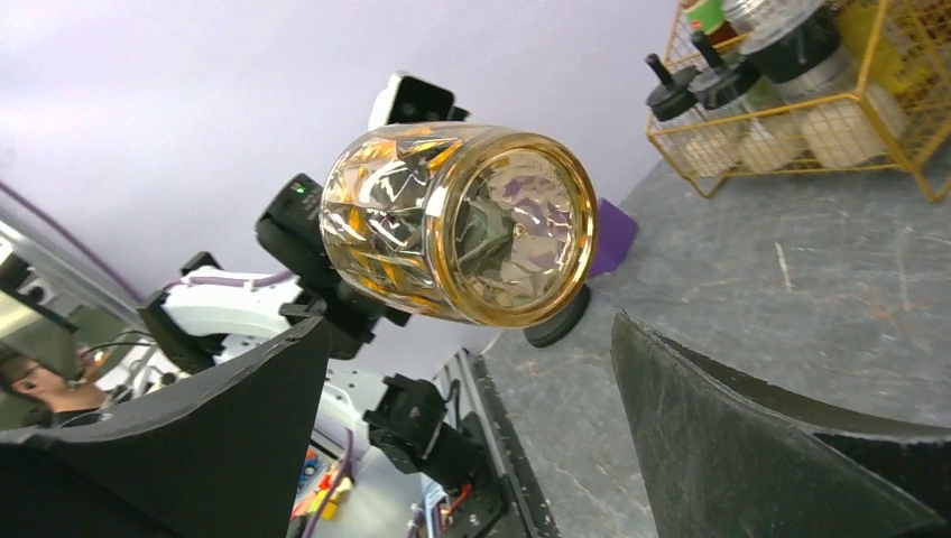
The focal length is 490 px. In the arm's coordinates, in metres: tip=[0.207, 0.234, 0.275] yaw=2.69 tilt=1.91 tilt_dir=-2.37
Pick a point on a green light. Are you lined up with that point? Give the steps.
Green light: at (298, 189)
Spot straight below the gripper: below the image
Gap right in the image ≈ -0.093 m
Gap up in the image ≈ 0.208 m
Image right, in the arm's axes = (cos(yaw), sin(yaw)) = (cos(2.69), sin(2.69)) = (-0.900, 0.436)
Image up, in the arm's axes = (-sin(yaw), cos(yaw)) = (-0.436, -0.900)
Move = gap right * image right + gap up * image up = -0.093 * (-0.900, 0.436) + 0.208 * (-0.436, -0.900) = (-0.007, -0.228) m
Target = tip + move = (0.207, 0.234) + (-0.007, -0.228) = (0.200, 0.006) m
Distance to move = sqrt((-0.007)^2 + (-0.228)^2) = 0.228 m
Lined up (within 0.02 m)? 0.228 >= 0.02, so no
